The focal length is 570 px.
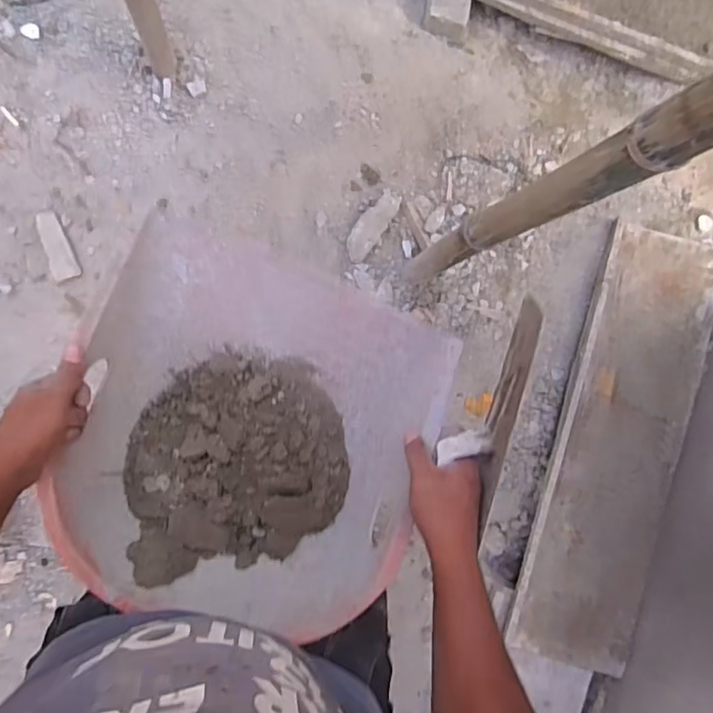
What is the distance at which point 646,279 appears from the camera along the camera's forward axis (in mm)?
1451

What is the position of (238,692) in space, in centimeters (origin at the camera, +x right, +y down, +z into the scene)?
(-7.6, 21.5, 36.7)

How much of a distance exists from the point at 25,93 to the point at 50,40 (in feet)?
0.451

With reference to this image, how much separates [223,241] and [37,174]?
927mm

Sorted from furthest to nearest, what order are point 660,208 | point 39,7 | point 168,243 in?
point 660,208 > point 39,7 > point 168,243

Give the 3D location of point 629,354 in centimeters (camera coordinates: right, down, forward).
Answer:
(67.3, -0.5, 141.3)

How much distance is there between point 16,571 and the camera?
4.243 ft

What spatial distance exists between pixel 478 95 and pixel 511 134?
0.424ft

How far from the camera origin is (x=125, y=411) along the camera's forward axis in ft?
2.277

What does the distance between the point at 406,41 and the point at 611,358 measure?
3.077ft

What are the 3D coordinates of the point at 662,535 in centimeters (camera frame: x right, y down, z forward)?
(73.4, 42.8, 137.6)

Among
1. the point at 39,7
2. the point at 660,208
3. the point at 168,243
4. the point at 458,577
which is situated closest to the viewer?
the point at 458,577

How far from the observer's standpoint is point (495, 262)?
1.474 m

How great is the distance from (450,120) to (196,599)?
4.103 feet

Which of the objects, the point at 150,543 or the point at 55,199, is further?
the point at 55,199

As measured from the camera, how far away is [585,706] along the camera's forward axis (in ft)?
4.619

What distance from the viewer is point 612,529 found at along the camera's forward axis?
142.1 cm

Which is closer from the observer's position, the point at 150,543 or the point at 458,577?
the point at 458,577

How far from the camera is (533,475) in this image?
1457 mm

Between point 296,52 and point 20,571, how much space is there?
1.370 metres

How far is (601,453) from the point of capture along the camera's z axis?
1.437 m

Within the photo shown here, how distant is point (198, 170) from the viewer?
136.5 cm
